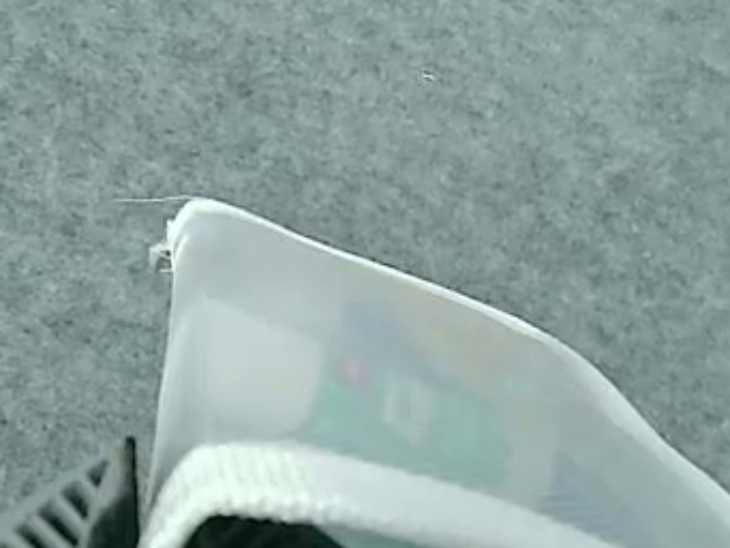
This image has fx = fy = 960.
How much distance separates the camera from pixel (664, 335)?
[a] 626 mm [b] 386 mm [c] 238 mm
[b]
how far is it pixel (720, 296) to pixel (502, 170)
[a] 333 mm [b] 99 mm [c] 148 mm [d] 222 mm
[b]
How far does the camera sit from pixel (523, 80)?
[a] 4055 mm [b] 1921 mm [c] 910 mm [d] 431 mm
[d]
What's the range from the camera to pixel (502, 170)?
[a] 403 mm [b] 1301 mm [c] 724 mm [d] 2337 mm
[a]
what depth is pixel (720, 296) at
[a] 404 mm [b] 852 mm [c] 91 mm [d] 192 mm
[a]
